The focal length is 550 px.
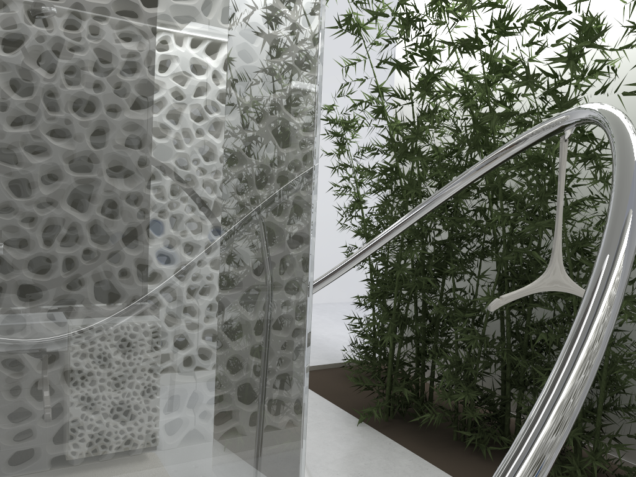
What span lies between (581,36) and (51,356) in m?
3.06

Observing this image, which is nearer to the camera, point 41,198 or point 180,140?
point 41,198

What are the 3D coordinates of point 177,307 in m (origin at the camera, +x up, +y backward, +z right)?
(-0.18, -1.47, -0.38)

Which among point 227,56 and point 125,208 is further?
point 227,56

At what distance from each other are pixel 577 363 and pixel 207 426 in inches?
41.2

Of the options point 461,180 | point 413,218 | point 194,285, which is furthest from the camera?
point 413,218

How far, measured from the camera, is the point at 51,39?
129 cm

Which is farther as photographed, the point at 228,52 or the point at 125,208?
the point at 228,52

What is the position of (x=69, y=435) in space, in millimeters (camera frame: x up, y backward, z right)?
(-487, -1360, -613)

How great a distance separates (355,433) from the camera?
405 cm

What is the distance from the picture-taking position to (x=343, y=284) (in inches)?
395

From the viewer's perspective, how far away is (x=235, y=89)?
1518 mm

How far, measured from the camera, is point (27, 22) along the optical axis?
126cm

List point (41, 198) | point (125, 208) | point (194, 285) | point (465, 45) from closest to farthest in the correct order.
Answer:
point (41, 198)
point (125, 208)
point (194, 285)
point (465, 45)

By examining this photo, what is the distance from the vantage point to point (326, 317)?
849 cm

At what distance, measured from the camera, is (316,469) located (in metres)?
3.44

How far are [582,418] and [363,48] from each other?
7.93m

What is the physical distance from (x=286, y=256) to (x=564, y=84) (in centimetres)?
256

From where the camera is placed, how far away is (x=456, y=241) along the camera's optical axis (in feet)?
14.1

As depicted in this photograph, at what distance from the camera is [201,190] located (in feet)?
4.88

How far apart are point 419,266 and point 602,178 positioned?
1.60 m

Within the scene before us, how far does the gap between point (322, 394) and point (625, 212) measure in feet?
14.1

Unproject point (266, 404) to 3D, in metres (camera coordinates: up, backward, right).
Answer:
(-0.49, -1.63, -0.15)
